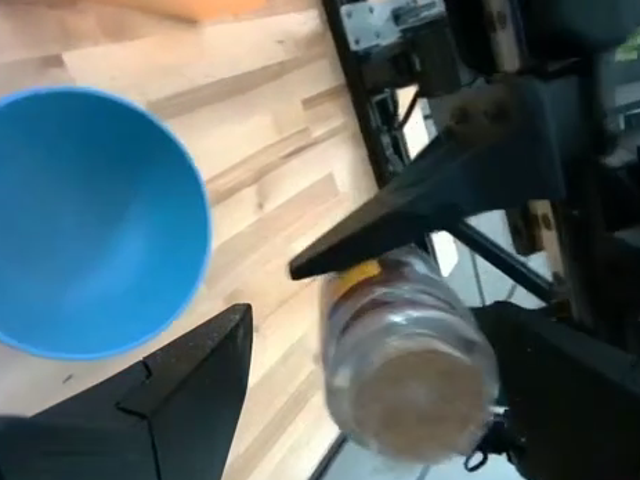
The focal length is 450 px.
depth to the blue bowl located at (67, 220) = 29.5 cm.
depth to the spot at pixel (89, 324) = 27.4 cm.
depth to the spot at pixel (476, 410) = 9.4 cm.
depth to the spot at pixel (531, 349) = 8.6 cm.
depth to the spot at pixel (369, 111) = 56.9 cm.
depth to the spot at pixel (561, 137) = 11.3 cm.
3D distance between the blue bowl located at (67, 220) and the spot at pixel (430, 25) = 40.0 cm.
